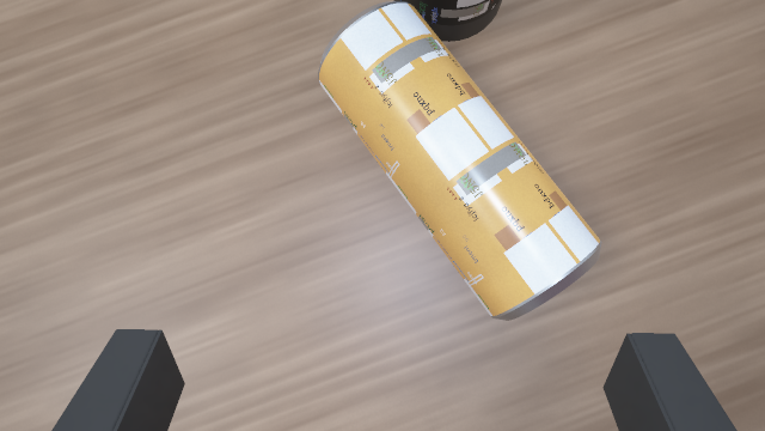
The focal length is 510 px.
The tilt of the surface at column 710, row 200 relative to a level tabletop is 0 degrees.
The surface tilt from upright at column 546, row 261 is 85 degrees.
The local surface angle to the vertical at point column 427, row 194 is 38 degrees.
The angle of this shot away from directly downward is 10 degrees.
